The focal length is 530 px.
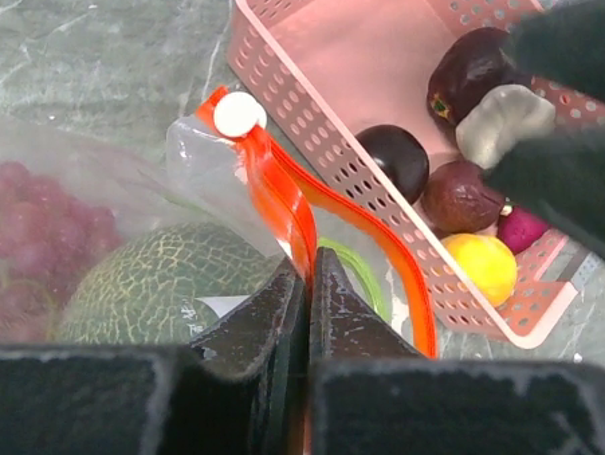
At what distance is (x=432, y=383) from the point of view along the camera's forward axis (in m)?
0.035

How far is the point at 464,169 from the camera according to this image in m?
0.375

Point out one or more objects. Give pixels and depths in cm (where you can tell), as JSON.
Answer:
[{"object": "orange zipper", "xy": [291, 212]}, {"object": "whitish bulb", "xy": [499, 122], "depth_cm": 38.0}, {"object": "netted green melon", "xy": [164, 279]}, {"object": "yellow fruit", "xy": [486, 266], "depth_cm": 35.5}]

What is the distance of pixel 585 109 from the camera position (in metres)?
0.402

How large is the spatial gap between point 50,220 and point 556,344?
0.396m

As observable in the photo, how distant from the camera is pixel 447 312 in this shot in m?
0.375

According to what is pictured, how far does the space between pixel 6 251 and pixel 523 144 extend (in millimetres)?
302

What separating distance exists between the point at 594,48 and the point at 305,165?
0.838 ft

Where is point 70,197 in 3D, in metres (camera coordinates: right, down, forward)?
(-0.143, -0.019, 0.333)

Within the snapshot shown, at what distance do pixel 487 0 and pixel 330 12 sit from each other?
0.128 metres

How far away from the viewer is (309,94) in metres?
0.308

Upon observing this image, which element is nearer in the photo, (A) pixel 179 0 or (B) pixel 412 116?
(A) pixel 179 0

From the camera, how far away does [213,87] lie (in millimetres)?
375

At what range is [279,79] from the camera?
33.0cm

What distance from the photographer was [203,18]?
38.1 cm

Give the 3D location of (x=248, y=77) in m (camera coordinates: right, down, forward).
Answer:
(-0.037, -0.105, 0.364)

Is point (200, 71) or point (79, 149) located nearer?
point (79, 149)

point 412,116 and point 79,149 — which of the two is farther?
point 412,116
